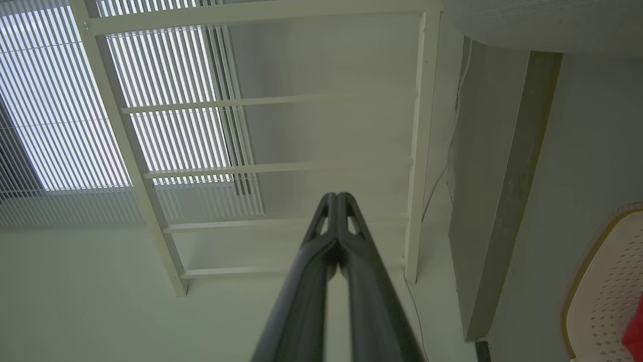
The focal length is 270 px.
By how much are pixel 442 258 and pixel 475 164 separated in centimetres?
39.0

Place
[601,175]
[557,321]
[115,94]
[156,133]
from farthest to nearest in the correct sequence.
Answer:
1. [156,133]
2. [115,94]
3. [557,321]
4. [601,175]

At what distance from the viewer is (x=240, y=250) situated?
1.03m

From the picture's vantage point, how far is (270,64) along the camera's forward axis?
2.961ft

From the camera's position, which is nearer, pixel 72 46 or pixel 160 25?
pixel 160 25

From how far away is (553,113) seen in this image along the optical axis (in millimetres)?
532

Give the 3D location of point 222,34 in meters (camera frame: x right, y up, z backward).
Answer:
(-0.292, 0.434, -0.774)

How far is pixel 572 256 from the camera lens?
20.00 inches

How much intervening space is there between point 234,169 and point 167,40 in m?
0.43

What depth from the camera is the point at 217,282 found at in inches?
39.29

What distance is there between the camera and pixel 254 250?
102.2 cm

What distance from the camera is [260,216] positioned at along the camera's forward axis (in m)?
1.08

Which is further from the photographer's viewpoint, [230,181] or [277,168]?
[230,181]

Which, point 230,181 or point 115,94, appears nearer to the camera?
point 115,94

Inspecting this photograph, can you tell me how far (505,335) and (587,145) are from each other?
60.3 cm

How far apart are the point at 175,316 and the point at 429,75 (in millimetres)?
1147

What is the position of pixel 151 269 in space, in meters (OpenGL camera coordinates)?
(-0.669, -0.350, -1.044)

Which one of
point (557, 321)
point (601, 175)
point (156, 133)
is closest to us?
point (601, 175)

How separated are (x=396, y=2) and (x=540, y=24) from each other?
0.49 meters

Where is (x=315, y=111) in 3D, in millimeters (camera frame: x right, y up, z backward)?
(-19, 255, -959)

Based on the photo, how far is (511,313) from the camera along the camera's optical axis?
719 mm

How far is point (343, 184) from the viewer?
104.5cm

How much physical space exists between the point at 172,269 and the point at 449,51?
119.5 centimetres
